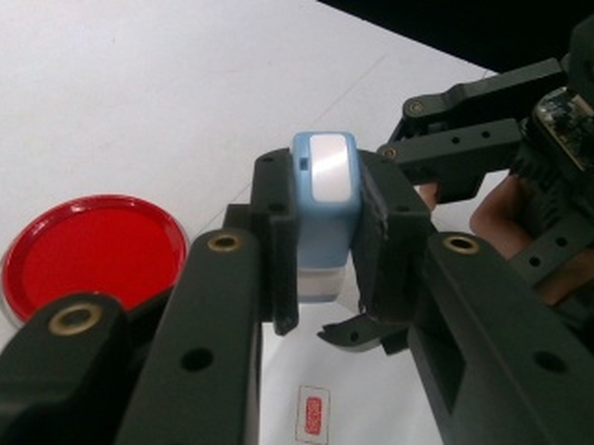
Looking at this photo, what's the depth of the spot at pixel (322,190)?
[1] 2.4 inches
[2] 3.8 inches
[2]
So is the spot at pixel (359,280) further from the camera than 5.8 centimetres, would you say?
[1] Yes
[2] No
[1]
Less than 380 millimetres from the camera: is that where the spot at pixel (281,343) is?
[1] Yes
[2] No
[1]
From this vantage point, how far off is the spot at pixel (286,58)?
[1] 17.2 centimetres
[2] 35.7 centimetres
[2]
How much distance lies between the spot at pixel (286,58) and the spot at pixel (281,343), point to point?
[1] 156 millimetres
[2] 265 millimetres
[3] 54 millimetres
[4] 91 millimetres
[2]
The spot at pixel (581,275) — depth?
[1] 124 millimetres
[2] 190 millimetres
[1]
